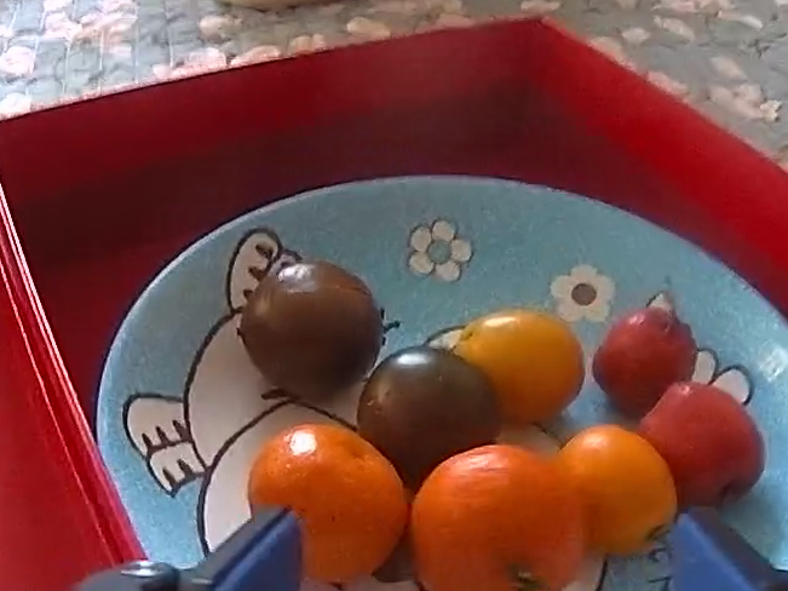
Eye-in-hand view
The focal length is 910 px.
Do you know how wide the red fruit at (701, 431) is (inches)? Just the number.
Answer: 1.0
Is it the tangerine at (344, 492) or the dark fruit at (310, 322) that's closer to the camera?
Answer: tangerine
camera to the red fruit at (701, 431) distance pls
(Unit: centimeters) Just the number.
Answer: 23.3
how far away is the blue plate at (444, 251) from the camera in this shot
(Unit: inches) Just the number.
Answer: 12.3
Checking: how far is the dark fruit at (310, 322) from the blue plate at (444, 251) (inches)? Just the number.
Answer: 3.0
